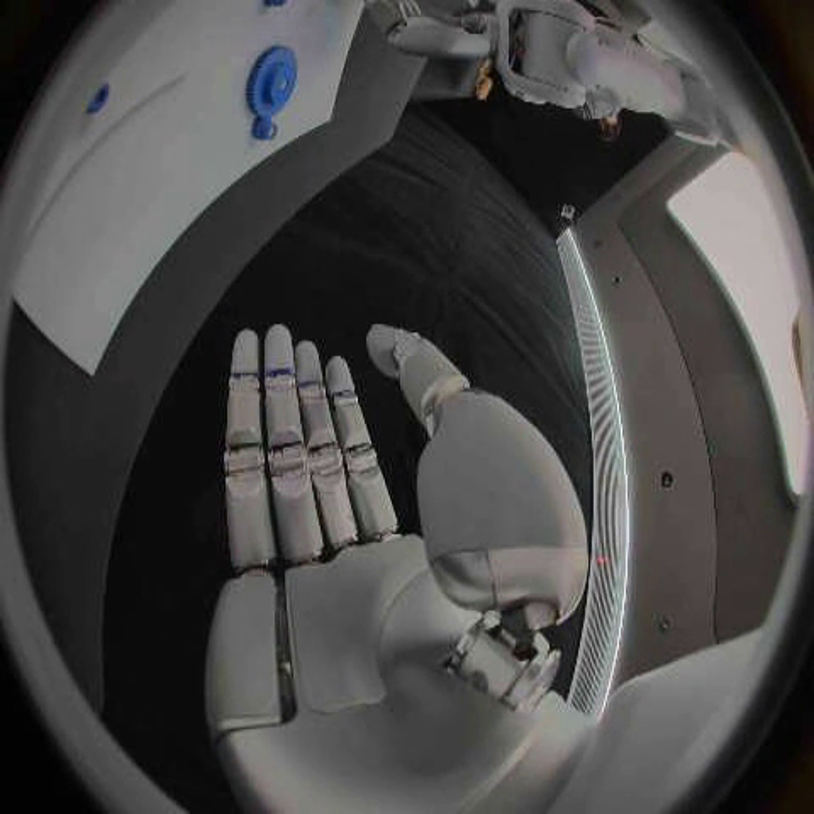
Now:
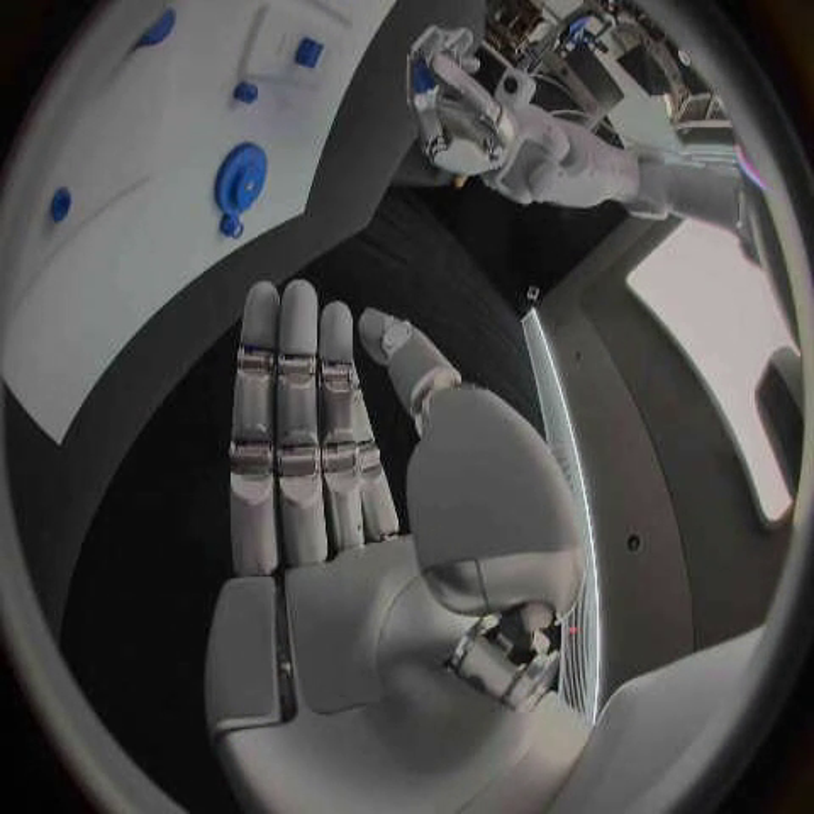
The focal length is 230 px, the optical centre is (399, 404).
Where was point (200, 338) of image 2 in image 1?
[236, 254]
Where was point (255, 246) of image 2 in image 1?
[286, 155]
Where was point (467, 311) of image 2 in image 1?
[500, 228]
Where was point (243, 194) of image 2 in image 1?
[276, 93]
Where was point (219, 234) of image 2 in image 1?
[252, 138]
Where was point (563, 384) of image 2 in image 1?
[601, 309]
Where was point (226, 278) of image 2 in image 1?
[259, 189]
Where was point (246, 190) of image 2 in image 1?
[279, 89]
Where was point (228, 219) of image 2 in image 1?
[261, 121]
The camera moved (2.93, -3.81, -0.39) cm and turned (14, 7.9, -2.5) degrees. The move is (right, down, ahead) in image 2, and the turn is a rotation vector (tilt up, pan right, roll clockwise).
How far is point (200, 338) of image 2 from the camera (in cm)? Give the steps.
Same point in image 1: (236, 254)
Lens distortion: too large to triangulate
Estimated depth ≈ 23.5 cm
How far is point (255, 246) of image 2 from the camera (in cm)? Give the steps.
Same point in image 1: (286, 155)
Lens distortion: too large to triangulate
Estimated depth ≈ 25.2 cm
